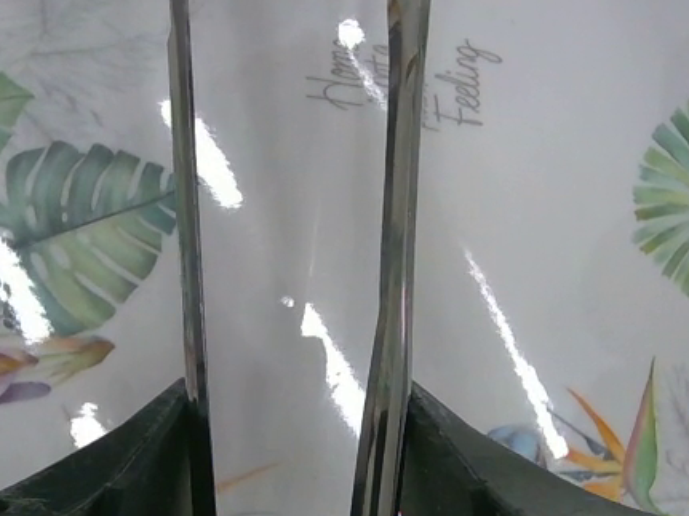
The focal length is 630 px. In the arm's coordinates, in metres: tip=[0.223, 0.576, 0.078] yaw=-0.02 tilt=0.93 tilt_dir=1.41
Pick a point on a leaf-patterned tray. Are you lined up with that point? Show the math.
Leaf-patterned tray: pixel (608, 283)
Spot straight below the gripper: (271, 373)
Gap right in the image ≈ 0.116 m
Gap up in the image ≈ 0.029 m
Image right, in the arm's axes = (cos(yaw), sin(yaw)) = (cos(-0.02), sin(-0.02)) = (1.000, -0.020)
Image up, in the arm's axes = (-sin(yaw), cos(yaw)) = (0.020, 1.000)
Move = gap right * image right + gap up * image up = 0.116 * (1.000, -0.020) + 0.029 * (0.020, 1.000) = (0.117, 0.027) m
New position = tip + move = (0.223, 0.576) + (0.117, 0.027) = (0.340, 0.603) m
Length of the move = sqrt(0.117^2 + 0.027^2) = 0.120 m
Lined up (within 0.02 m)? 0.120 >= 0.02, so no
